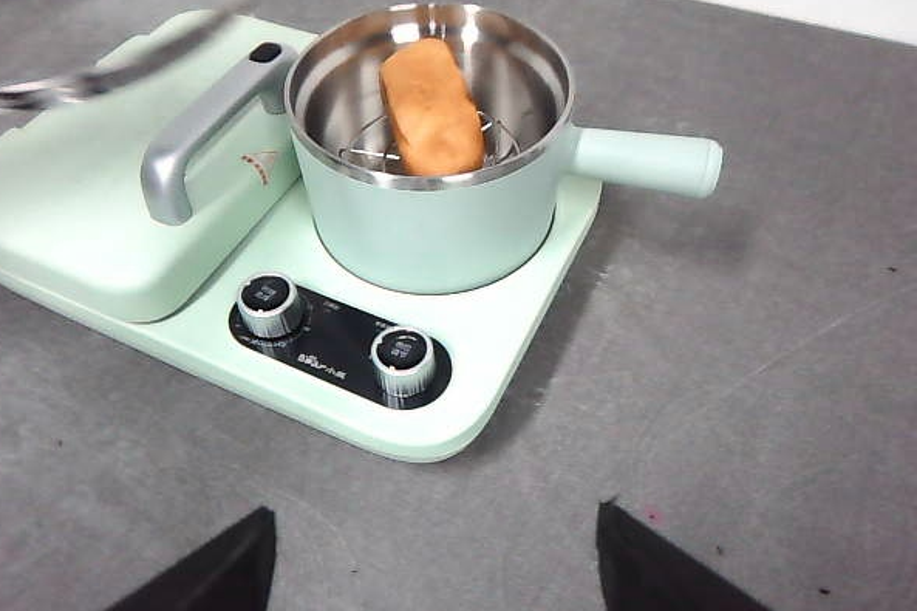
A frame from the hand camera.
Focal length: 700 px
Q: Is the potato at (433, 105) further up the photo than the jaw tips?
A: Yes.
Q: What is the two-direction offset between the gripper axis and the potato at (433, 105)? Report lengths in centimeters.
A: It's 0.1 centimeters left and 6.4 centimeters up.
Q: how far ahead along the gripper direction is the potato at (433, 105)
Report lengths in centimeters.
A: Around 29.5 centimeters forward.
